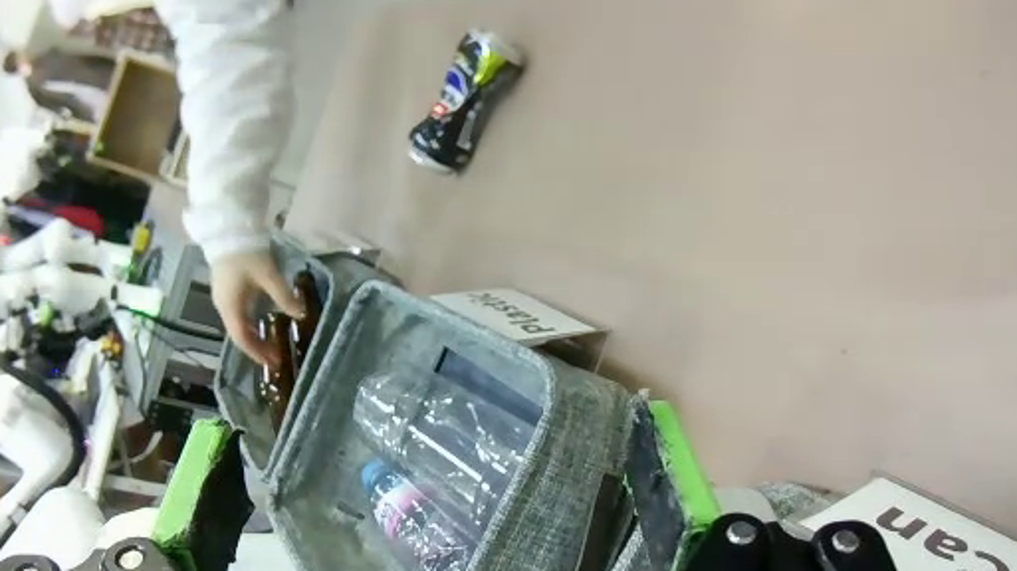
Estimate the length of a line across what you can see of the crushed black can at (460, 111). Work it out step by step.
Physical span: about 13.7 cm
Edges: (430, 167), (500, 38)
Span in pixels = sqrt((500 - 430)^2 + (167 - 38)^2) = 147 px
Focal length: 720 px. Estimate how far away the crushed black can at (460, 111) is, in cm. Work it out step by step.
Distance from the camera = focal length * physical span / span in pixels = 720 * 13.7 / 147 = 67.1 cm
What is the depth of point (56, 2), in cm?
441.4
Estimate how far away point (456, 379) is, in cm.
58.3
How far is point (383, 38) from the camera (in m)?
0.941
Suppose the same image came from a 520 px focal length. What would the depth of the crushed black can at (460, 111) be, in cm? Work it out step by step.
Distance from the camera = focal length * physical span / span in pixels = 520 * 13.7 / 147 = 48.5 cm
